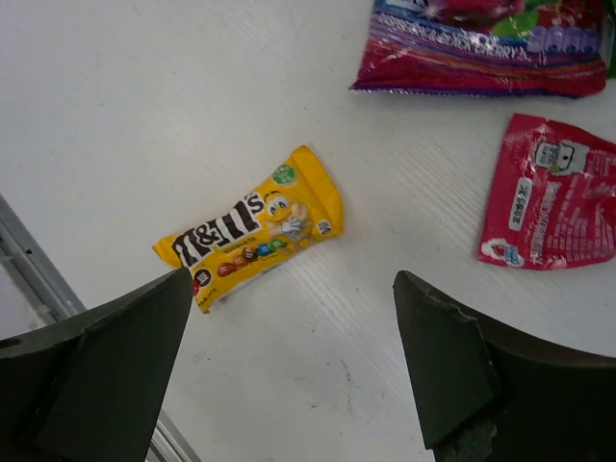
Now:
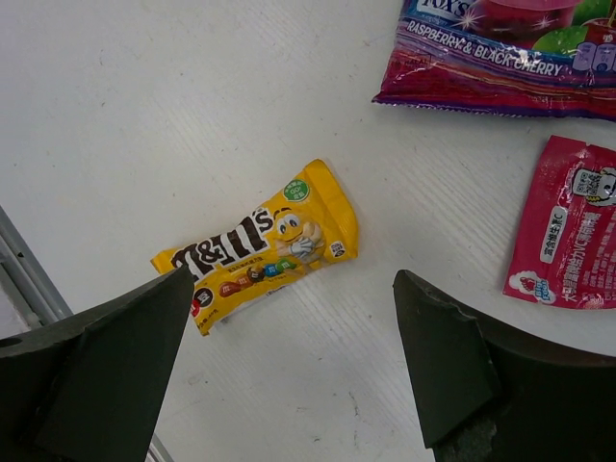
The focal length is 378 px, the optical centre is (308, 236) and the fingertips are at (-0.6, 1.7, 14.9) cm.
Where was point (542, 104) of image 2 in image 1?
[503, 84]
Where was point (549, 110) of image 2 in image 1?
[509, 89]
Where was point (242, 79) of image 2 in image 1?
[230, 74]
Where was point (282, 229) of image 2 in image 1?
[272, 211]
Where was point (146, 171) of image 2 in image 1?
[146, 165]
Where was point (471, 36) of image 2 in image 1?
[436, 25]
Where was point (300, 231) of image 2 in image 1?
[289, 212]
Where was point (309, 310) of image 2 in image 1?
[301, 286]
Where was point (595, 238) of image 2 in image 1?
[556, 205]
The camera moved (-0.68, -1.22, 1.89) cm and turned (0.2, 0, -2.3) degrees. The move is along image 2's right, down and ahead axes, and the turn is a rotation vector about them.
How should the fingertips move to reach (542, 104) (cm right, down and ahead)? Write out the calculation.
Same point in image 1: (503, 84)
Lens distortion: small
Without the rotation = (503, 84) rotated by (-0.2, 0, 2.3) degrees = (509, 93)
Shift in x = 509 - 542 = -33 px
Pixels from centre = 509 - 308 = 201 px
Depth = (focal length * move right - pixels from centre * move ahead) / shift = (378 * (-0.68) - 201 * 1.89) / (-33) = (-257.04 - 379.89) / (-33) = -636.93 / (-33) = 19.3 cm
Right of the camera ≈ 12.1 cm
Down from the camera ≈ -6.9 cm
Offset = (right, down, depth) - fingertips = (12.1, -6.9, 19.3) - (-0.6, 1.7, 14.9) = (12.7, -8.6, 4.4) cm
Between the fingers? no
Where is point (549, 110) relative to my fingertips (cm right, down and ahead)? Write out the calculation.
Same point in image 1: (509, 89)
Lens distortion: small
Without the rotation = (509, 89) rotated by (-0.2, 0, 2.3) degrees = (514, 99)
Shift in x = 514 - 549 = -35 px
Pixels from centre = 514 - 308 = 206 px
Depth = (focal length * move right - pixels from centre * move ahead) / shift = (378 * (-0.68) - 206 * 1.89) / (-35) = (-257.04 - 389.34) / (-35) = -646.38 / (-35) = 18.5 cm
Right of the camera ≈ 11.9 cm
Down from the camera ≈ -6.3 cm
Offset = (right, down, depth) - fingertips = (11.9, -6.3, 18.5) - (-0.6, 1.7, 14.9) = (12.5, -8.0, 3.6) cm
Between the fingers? no
